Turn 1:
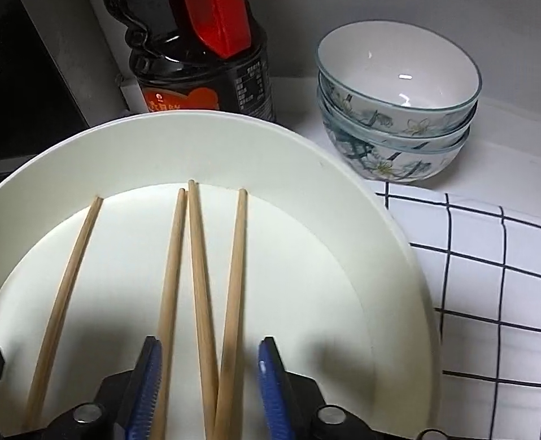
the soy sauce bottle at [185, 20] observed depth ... 19.0 cm
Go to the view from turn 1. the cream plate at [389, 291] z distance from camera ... 14.8 cm
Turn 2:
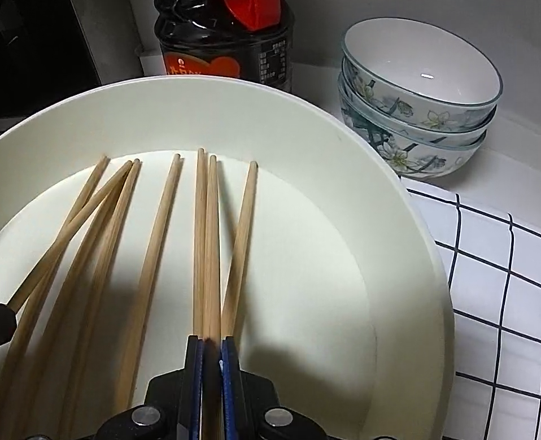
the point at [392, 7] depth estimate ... 24.2 cm
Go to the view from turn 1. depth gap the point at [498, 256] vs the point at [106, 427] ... 14.4 cm
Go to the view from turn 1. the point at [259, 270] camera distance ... 19.6 cm
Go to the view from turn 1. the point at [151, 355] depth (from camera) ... 9.5 cm
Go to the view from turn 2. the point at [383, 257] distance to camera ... 15.7 cm
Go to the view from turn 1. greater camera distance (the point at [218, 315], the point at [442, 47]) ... the point at [442, 47]
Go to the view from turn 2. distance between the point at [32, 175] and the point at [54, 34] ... 13.8 cm
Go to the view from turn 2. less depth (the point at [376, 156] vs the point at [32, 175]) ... the point at [376, 156]
